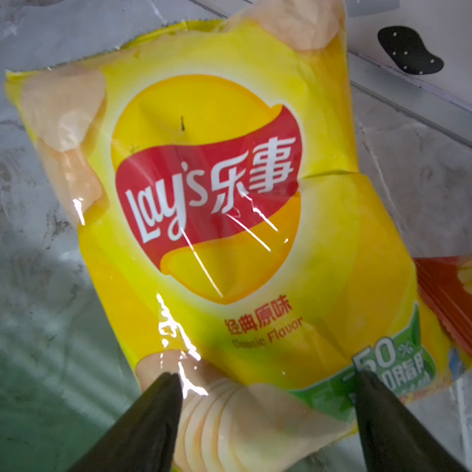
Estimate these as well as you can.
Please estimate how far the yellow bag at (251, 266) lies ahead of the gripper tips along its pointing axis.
1.6 cm.

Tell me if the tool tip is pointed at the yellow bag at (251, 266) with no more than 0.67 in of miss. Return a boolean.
False

